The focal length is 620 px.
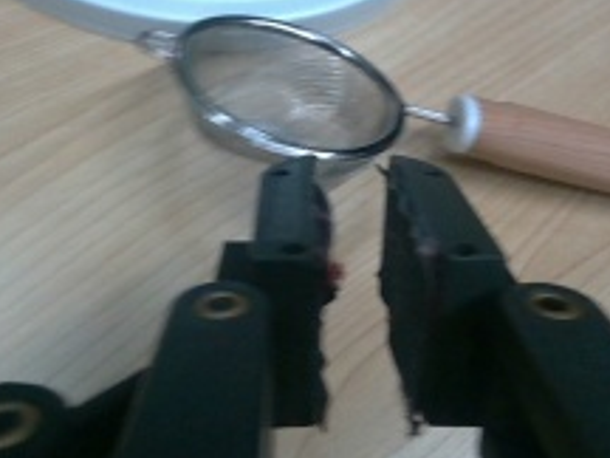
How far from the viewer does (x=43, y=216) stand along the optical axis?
0.554 ft

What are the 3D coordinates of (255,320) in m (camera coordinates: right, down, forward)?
(-0.006, 0.010, 0.071)

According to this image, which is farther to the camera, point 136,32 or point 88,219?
point 136,32

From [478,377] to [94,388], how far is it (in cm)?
10.3

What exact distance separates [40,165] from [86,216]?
2.2cm

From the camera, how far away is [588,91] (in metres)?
0.23

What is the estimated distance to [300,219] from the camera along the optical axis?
0.293ft

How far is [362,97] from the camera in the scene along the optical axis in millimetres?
195

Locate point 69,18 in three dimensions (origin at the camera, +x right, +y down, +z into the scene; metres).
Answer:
(-0.079, -0.071, 0.200)

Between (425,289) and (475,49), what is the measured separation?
7.04 inches

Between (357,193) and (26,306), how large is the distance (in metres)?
0.10

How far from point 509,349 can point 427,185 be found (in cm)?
3.5

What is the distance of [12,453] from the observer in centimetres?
5.6

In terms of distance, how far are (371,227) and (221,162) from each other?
50 millimetres

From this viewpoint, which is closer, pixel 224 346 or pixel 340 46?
pixel 224 346

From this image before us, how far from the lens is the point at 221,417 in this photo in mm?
57

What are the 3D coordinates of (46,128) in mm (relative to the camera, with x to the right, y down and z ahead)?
(-78, -30, 182)

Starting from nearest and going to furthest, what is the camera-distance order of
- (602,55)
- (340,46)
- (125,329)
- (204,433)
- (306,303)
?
(204,433) → (306,303) → (125,329) → (340,46) → (602,55)

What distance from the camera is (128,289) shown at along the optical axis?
0.539 ft

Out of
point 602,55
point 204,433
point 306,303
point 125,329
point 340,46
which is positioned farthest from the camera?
point 602,55

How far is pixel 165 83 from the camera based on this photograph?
0.20m

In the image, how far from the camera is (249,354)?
6.5 cm

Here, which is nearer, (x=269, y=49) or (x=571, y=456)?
(x=571, y=456)
